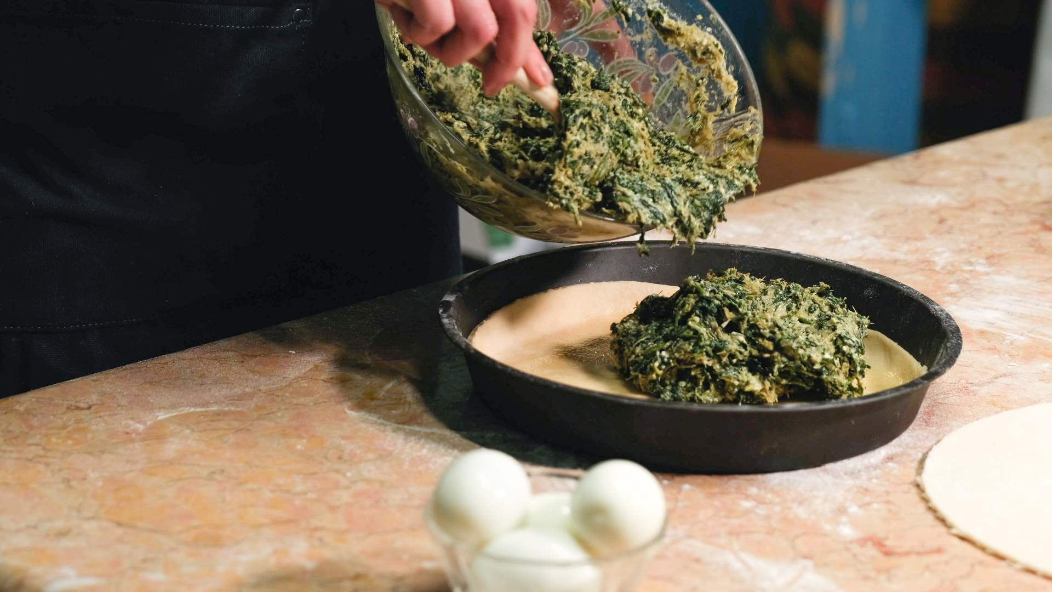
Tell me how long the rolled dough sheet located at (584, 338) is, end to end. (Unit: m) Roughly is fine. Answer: 0.29m
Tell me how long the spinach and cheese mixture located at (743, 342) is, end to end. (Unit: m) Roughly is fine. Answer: 0.14m
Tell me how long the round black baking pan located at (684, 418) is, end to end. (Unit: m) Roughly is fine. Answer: 0.27m
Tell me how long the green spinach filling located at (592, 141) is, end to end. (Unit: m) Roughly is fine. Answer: 0.23m
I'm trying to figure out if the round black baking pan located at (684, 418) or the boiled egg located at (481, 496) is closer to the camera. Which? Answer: the boiled egg
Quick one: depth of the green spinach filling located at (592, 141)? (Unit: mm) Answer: 893mm
